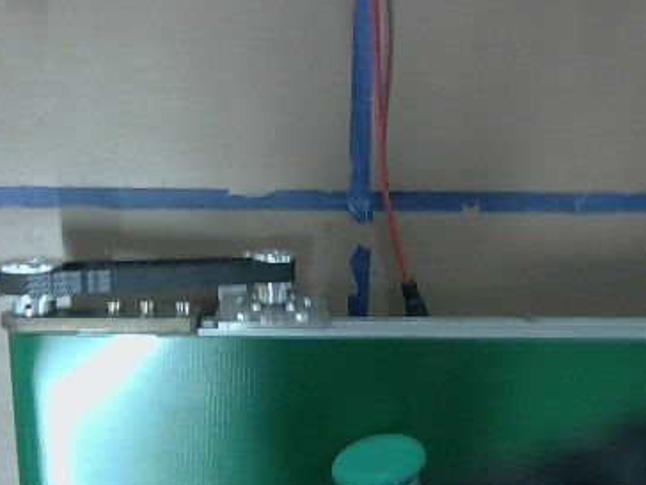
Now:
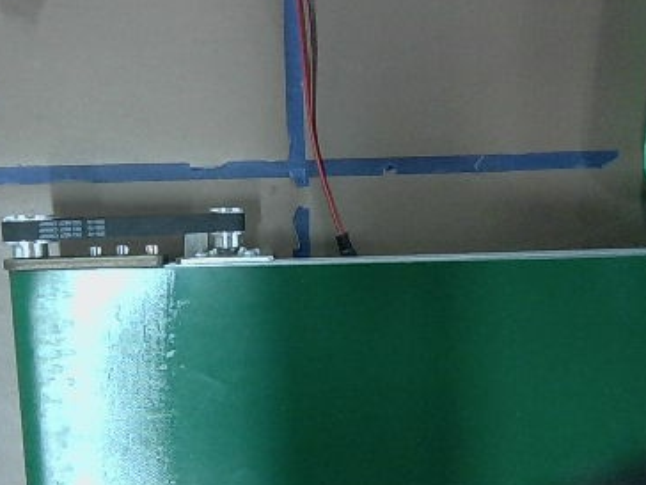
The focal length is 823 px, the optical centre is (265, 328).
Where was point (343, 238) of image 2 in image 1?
[410, 287]
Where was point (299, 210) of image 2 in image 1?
[358, 251]
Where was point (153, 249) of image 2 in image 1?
[183, 308]
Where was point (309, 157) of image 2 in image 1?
[375, 188]
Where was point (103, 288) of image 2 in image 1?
[122, 357]
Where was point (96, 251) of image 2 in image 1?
[115, 308]
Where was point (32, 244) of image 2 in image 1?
[37, 300]
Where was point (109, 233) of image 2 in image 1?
[130, 286]
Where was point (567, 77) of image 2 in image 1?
out of view
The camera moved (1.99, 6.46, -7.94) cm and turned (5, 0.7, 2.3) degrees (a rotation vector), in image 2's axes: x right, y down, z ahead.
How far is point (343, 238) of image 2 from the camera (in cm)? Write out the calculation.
In image 1: (410, 287)
Lens distortion: small
Corrected for the turn = (410, 287) rotated by (-5, -0.7, -2.3) degrees = (399, 353)
Disparity in y = 353 - 238 = 115 px
Pixels from centre = 353 - 328 = 25 px
Depth = (focal length * move down - pixels from centre * move ahead) / disparity = (823 * 6.46 - 25 * (-7.94)) / 115 = (5316.58 - (-198.5)) / 115 = 5515.08 / 115 = 48.0 cm
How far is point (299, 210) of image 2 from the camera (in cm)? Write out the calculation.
In image 1: (358, 251)
Lens distortion: small
Corrected for the turn = (358, 251) rotated by (-5, -0.7, -2.3) degrees = (346, 320)
Disparity in y = 320 - 210 = 110 px
Pixels from centre = 320 - 328 = -8 px
Depth = (focal length * move down - pixels from centre * move ahead) / disparity = (823 * 6.46 - (-8) * (-7.94)) / 110 = (5316.58 - 63.52) / 110 = 5253.06 / 110 = 47.8 cm
